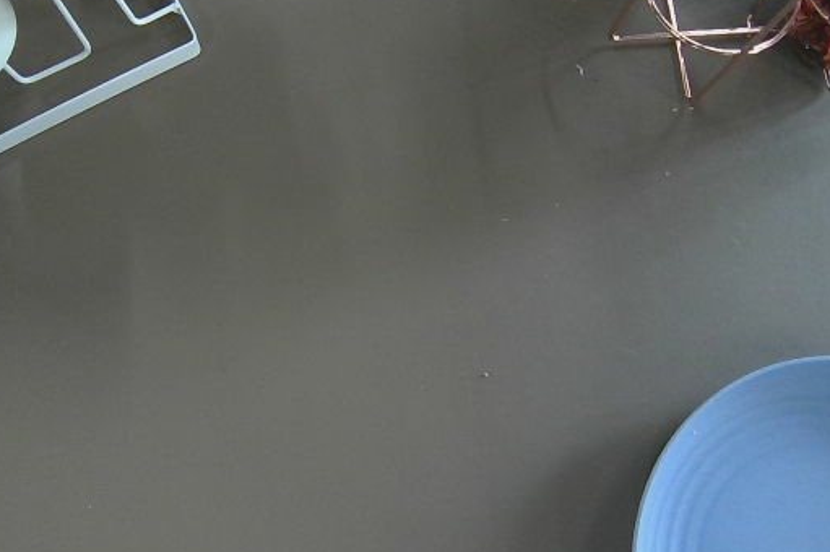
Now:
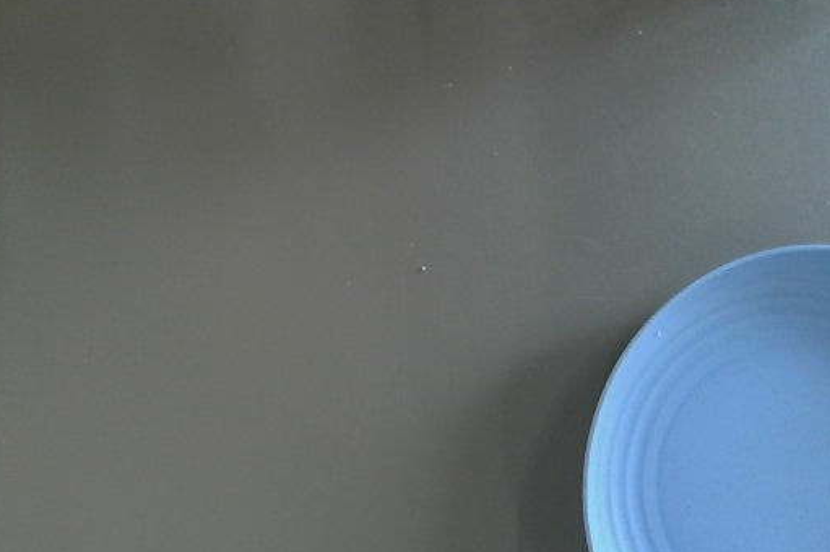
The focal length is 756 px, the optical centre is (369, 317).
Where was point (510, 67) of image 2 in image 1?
[558, 204]
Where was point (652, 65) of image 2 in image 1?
[679, 201]
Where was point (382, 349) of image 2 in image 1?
[452, 446]
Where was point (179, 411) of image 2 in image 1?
[279, 499]
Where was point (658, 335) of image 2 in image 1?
[694, 434]
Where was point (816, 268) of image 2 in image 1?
out of view
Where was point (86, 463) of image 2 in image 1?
[200, 544]
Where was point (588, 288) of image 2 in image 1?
[631, 392]
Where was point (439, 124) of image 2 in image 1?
[498, 252]
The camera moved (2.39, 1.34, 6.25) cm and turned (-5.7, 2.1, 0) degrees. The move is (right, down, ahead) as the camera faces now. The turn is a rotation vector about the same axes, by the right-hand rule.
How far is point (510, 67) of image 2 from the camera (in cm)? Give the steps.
Same point in image 1: (558, 204)
Lens distortion: small
Corrected for the turn = (558, 204) rotated by (5.7, -2.1, 0) degrees = (532, 127)
Parallax in y = 127 - 67 = 60 px
Pixels from centre = 127 - 317 = -190 px
Depth = (focal length · move down - pixels from centre · move ahead) / parallax = (756 · 1.34 - (-190) · 6.25) / 60 = (1013.04 - (-1187.5)) / 60 = 2200.54 / 60 = 36.7 cm
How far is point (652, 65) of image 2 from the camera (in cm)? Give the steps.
Same point in image 1: (679, 201)
Lens distortion: small
Corrected for the turn = (679, 201) rotated by (5.7, -2.1, 0) degrees = (653, 125)
Parallax in y = 125 - 65 = 60 px
Pixels from centre = 125 - 317 = -192 px
Depth = (focal length · move down - pixels from centre · move ahead) / parallax = (756 · 1.34 - (-192) · 6.25) / 60 = (1013.04 - (-1200)) / 60 = 2213.04 / 60 = 36.9 cm
